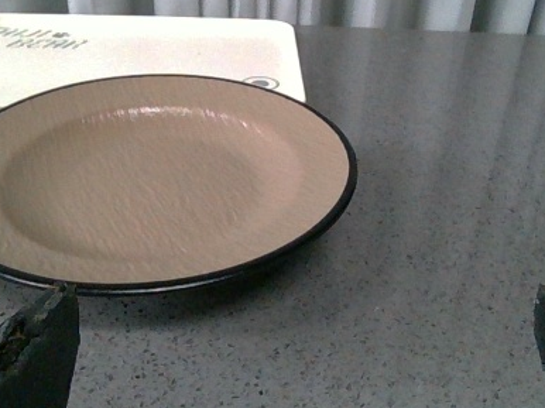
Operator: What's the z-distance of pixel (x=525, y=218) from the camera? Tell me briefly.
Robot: About 35.6 cm from the camera.
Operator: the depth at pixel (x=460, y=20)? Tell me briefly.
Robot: Estimated at 71.2 cm.
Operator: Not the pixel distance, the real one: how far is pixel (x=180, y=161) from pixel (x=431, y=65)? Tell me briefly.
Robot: About 35.7 cm.
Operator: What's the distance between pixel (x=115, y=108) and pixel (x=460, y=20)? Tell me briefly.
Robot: Somewhere around 51.5 cm.
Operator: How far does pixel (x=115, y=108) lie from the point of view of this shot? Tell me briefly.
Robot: The depth is 36.9 cm.
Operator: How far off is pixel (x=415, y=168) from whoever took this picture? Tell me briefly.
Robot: It's 40.3 cm away.
